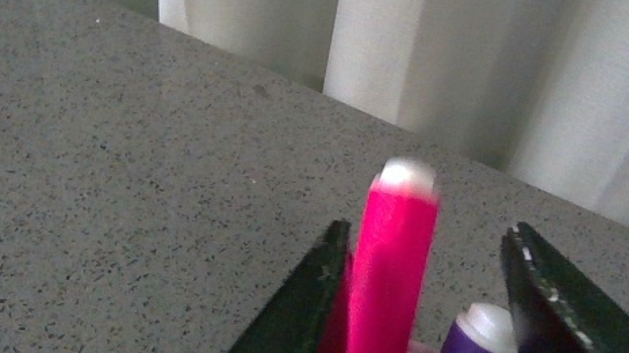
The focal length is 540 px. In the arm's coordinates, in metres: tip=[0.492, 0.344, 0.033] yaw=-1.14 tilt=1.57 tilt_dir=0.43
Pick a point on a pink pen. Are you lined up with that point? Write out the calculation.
Pink pen: pixel (383, 304)
Going straight down, the gripper lands at: (410, 253)
Error right in the picture ≈ -0.003 m
Error up in the picture ≈ -0.004 m
Picture right, in the arm's axes = (cos(yaw), sin(yaw)) = (cos(-1.14), sin(-1.14)) = (0.418, -0.909)
Picture up, in the arm's axes = (-sin(yaw), cos(yaw)) = (0.909, 0.418)
Move = error right · picture right + error up · picture up = -0.003 · (0.418, -0.909) + (-0.004) · (0.909, 0.418) = (-0.005, 0.001) m
Target = tip + move = (0.492, 0.344) + (-0.005, 0.001) = (0.487, 0.345) m
Length of the move = √((-0.005)² + 0.001²) = 0.005 m
Lined up (within 0.02 m)? 0.005 < 0.02, so yes
